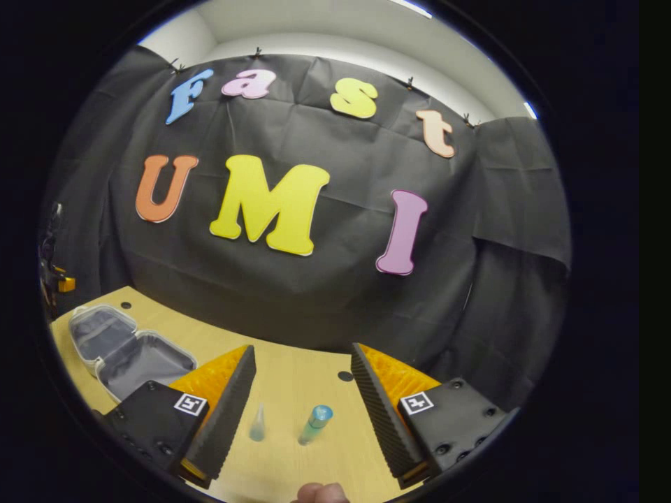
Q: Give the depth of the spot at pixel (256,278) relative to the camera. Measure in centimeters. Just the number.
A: 66.4
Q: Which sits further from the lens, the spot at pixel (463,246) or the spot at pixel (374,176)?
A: spot at pixel (463,246)
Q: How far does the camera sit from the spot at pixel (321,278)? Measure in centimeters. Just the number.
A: 68.6
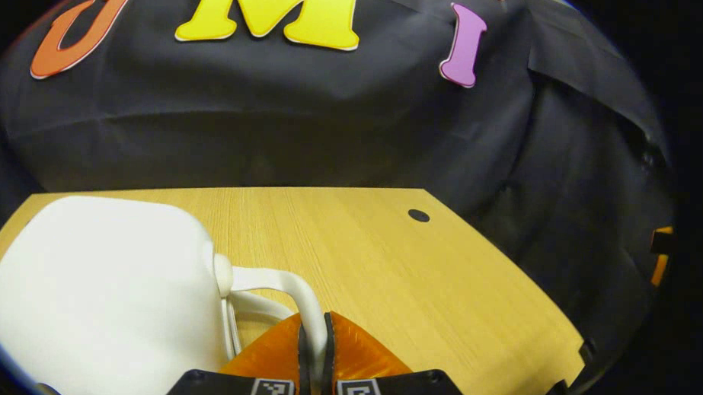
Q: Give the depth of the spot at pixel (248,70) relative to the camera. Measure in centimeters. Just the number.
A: 33.4
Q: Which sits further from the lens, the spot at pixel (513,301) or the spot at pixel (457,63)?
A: spot at pixel (457,63)
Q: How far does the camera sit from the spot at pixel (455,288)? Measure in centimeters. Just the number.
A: 32.1
